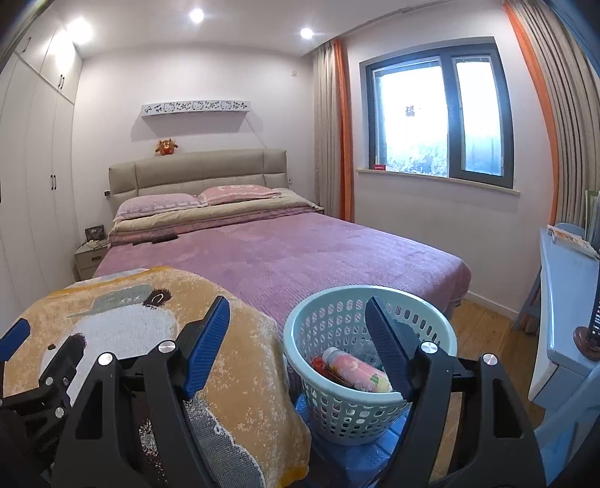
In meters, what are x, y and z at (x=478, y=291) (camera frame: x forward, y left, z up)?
(1.383, -1.399, -0.376)

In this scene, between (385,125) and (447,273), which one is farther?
(385,125)

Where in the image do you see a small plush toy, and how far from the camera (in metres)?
(165, 146), 1.831 metres

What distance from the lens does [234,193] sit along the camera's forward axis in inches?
69.79

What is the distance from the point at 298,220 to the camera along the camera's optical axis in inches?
69.47

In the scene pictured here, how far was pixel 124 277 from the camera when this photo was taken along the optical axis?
400 mm

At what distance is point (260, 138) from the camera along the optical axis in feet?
7.937

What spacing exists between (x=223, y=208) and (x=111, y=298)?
1.387 metres

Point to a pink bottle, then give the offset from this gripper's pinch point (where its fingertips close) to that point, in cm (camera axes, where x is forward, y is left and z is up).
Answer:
[356,370], offset (21.5, -9.6, -17.9)

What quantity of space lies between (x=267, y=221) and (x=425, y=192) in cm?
132.6

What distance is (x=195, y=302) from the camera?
0.339 m

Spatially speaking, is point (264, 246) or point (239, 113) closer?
point (264, 246)

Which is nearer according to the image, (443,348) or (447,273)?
(443,348)

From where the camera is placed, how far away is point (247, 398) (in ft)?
0.615

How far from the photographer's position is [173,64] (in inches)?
63.68

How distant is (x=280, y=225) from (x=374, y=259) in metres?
0.785

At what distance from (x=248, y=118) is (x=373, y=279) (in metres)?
2.271

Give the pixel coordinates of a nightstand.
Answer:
(87, 257)

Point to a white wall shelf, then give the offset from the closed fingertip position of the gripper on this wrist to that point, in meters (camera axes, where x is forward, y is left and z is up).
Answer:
(194, 107), offset (1.729, 1.053, 1.400)

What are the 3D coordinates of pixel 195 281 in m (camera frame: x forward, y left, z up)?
(0.398, 0.194, -0.070)

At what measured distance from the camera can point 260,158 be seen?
7.592 ft
